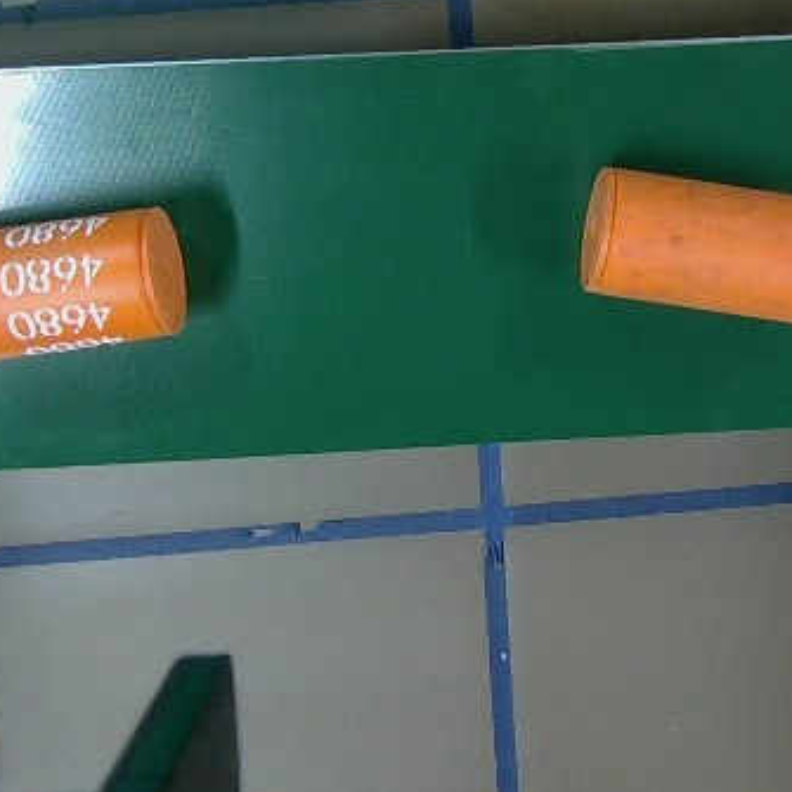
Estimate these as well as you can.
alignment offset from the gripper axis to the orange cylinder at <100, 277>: 0.14 m to the left, then 0.03 m up
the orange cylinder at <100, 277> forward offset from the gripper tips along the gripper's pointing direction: 0.22 m
